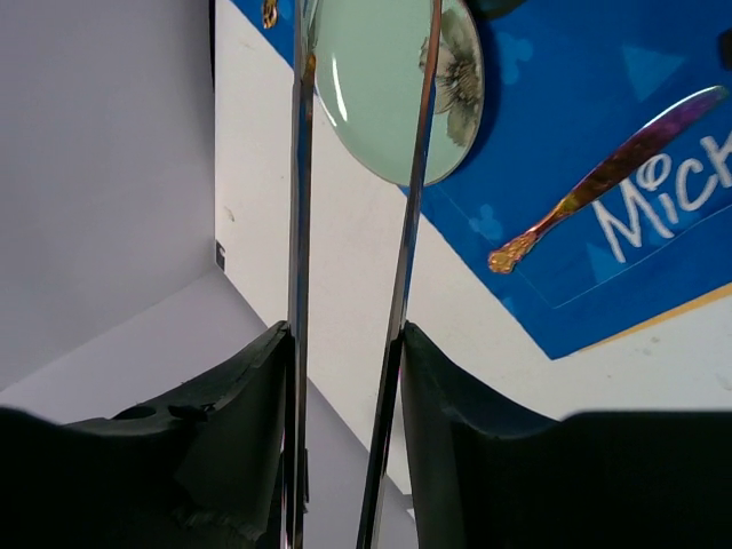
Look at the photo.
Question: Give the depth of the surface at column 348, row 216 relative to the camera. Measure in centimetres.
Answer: It's 57.4 cm away.

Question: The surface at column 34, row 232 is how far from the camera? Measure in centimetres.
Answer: I'd say 67.0 cm.

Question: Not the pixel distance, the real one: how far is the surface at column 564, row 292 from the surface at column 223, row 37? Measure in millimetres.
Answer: 514 mm or so.

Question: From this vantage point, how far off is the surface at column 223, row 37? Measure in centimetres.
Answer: Looks like 57.0 cm.

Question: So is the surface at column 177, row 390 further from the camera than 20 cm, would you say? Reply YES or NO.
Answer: NO.

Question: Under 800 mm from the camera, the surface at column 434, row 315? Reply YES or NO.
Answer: YES.

